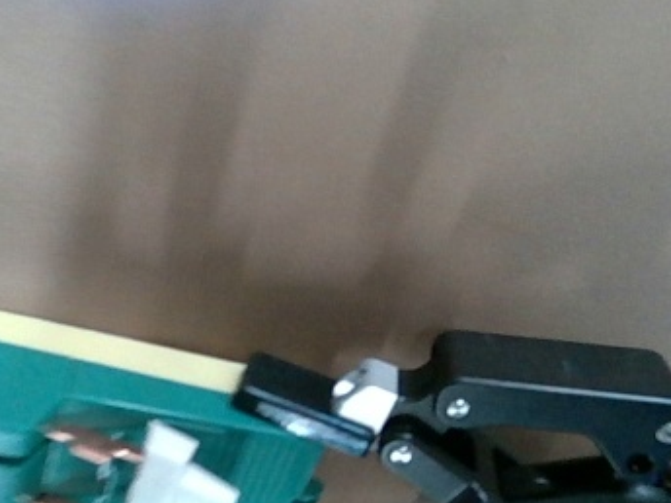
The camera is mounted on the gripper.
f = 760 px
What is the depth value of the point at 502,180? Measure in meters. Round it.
about 0.21m
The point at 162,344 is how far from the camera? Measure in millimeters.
about 203mm
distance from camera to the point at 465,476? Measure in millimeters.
about 187mm
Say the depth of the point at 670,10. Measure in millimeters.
about 203mm
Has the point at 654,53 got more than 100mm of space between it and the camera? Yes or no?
yes
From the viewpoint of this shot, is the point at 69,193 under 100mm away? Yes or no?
no
